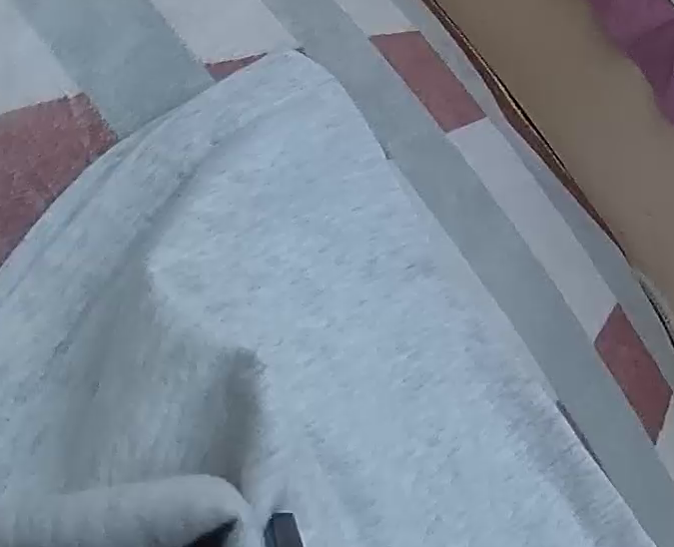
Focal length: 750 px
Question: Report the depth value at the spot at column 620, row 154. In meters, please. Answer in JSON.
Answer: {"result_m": 0.462}

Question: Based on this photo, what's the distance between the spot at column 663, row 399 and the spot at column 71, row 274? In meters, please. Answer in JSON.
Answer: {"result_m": 0.364}

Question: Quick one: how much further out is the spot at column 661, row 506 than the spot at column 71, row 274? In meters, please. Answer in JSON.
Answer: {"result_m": 0.180}

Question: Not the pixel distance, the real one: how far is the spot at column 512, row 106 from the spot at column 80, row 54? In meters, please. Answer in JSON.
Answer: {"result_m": 0.309}

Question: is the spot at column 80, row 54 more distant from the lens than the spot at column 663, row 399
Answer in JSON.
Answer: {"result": false}

